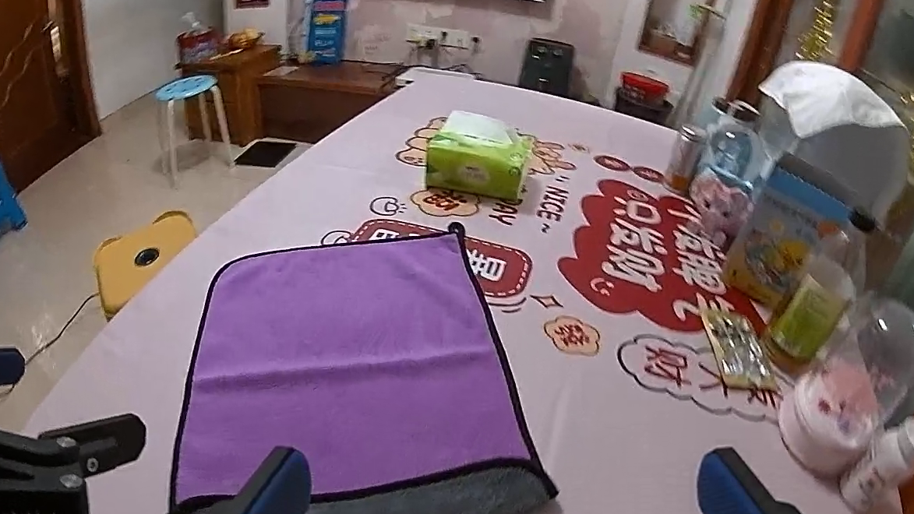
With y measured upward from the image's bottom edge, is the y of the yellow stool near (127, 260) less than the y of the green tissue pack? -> yes
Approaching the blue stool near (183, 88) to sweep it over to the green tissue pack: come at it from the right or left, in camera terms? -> left
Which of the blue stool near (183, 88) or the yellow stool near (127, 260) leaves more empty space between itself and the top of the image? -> the yellow stool
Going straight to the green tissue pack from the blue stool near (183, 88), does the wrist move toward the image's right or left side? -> right
